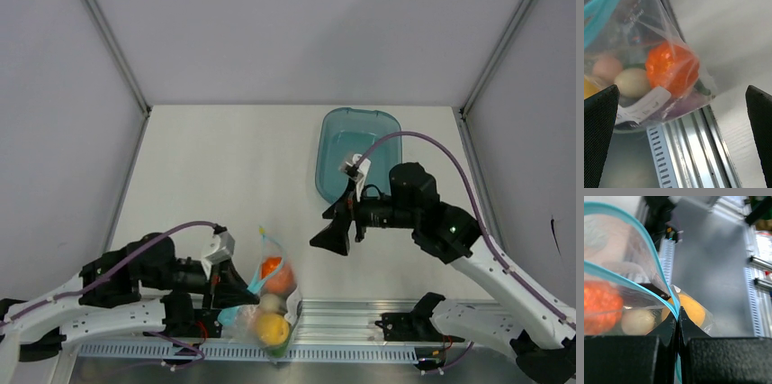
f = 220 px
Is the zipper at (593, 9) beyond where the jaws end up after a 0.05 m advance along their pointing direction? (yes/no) Yes
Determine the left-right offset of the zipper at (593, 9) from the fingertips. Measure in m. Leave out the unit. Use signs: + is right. -0.085
